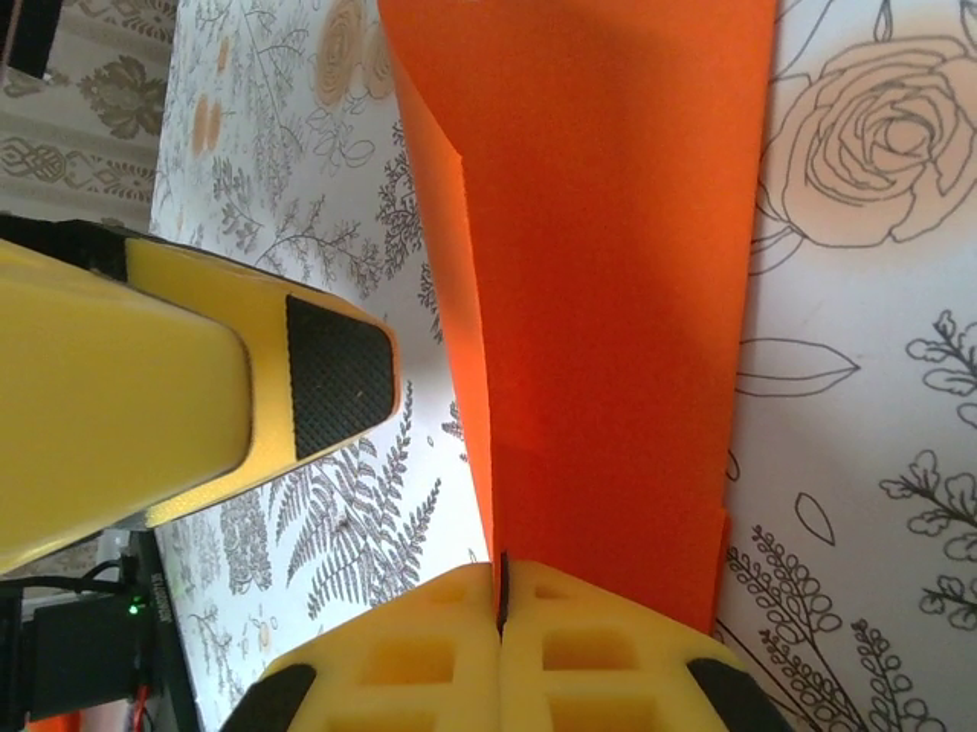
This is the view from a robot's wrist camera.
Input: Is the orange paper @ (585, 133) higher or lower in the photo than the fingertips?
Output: higher
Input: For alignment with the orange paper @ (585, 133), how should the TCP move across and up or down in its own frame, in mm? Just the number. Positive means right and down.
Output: (15, -65)
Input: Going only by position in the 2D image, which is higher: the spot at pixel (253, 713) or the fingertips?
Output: the fingertips
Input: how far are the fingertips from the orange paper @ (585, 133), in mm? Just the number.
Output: 77
